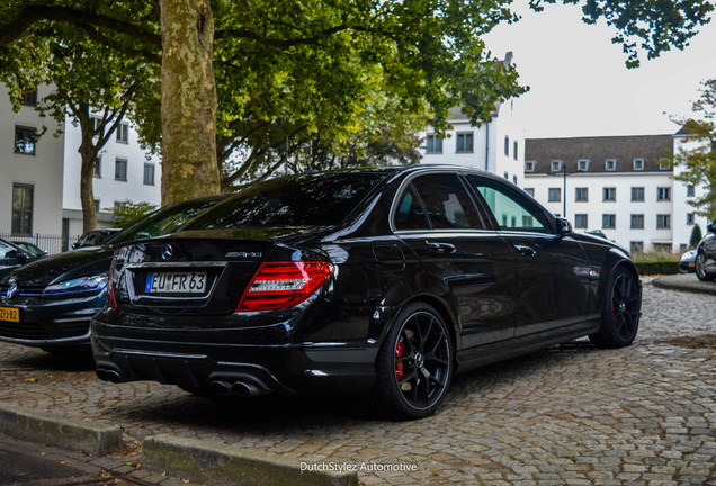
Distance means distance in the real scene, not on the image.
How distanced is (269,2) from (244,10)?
64cm

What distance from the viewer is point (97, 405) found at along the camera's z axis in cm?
576

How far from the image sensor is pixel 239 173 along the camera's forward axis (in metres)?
34.8

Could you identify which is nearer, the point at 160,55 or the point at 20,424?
the point at 20,424

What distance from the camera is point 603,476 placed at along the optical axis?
3807mm

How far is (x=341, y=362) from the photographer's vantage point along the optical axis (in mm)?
4488

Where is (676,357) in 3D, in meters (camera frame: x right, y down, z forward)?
(2.80, 1.00, 7.08)

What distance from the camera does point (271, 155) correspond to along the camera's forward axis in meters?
40.5

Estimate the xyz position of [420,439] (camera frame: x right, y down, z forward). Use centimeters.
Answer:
(35, 111, 454)

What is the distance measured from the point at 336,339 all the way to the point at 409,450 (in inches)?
28.3

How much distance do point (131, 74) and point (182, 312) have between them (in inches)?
1037

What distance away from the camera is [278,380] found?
14.2 feet

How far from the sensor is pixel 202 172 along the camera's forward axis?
11.5m

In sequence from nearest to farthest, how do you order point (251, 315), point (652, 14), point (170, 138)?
point (251, 315) → point (170, 138) → point (652, 14)

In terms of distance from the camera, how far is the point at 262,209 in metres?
5.38

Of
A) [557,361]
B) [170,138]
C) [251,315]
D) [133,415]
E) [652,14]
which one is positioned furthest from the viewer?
[652,14]

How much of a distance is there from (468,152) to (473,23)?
147ft

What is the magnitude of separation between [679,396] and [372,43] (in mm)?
15427

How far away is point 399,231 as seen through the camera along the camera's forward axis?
5.09m

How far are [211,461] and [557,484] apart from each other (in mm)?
1632

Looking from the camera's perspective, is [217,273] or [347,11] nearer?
[217,273]

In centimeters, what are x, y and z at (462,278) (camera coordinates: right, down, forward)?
(70, 24, 541)

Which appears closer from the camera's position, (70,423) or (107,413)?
(70,423)
